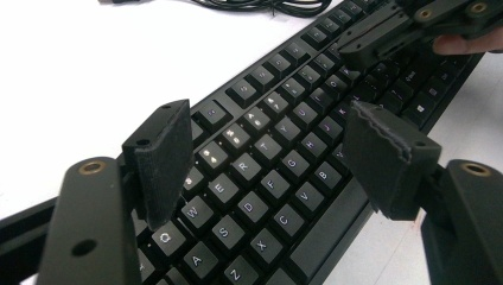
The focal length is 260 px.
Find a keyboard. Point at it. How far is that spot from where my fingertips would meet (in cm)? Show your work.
Where the fingertips would meet: at (263, 131), depth ≈ 10.8 cm
Keyboard: at (273, 213), depth ≈ 14.7 cm
Ahead = object depth − fingertip depth = 14.7 − 10.8 = 3.9 cm
Right of the fingertips ≈ 0.8 cm
Down from the fingertips ≈ 4.5 cm
Total distance = √(ahead² + right² + down²) = √(3.9² + 0.8² + 4.5²) = 6.0 cm
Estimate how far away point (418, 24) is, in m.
0.146
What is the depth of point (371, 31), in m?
0.160
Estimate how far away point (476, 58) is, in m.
0.233
